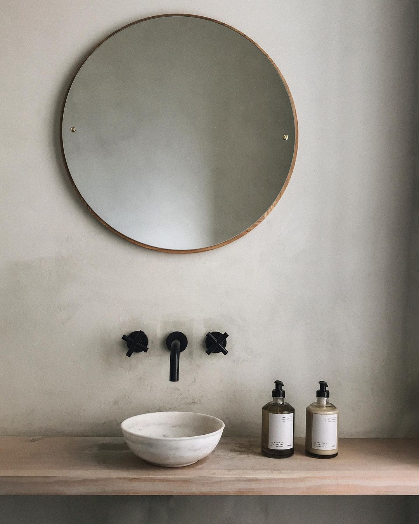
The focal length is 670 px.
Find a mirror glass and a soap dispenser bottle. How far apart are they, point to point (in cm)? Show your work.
Mirror glass: at (179, 134), depth ~ 167.4 cm
Soap dispenser bottle: at (277, 425), depth ~ 151.9 cm
Offset across the image ~ 72.3 cm
Depth offset = 167.4 - 151.9 = 15.5 cm
Distance = sqrt(offset across the image**2 + depth offset**2) = sqrt(72.3**2 + 15.5**2) = 73.9 cm
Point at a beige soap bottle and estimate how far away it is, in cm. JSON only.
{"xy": [321, 426], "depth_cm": 152.1}
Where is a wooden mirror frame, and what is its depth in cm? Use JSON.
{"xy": [252, 224], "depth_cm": 167.3}
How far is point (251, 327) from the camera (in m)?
1.686
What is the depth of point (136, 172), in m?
1.663
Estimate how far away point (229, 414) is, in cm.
167.3
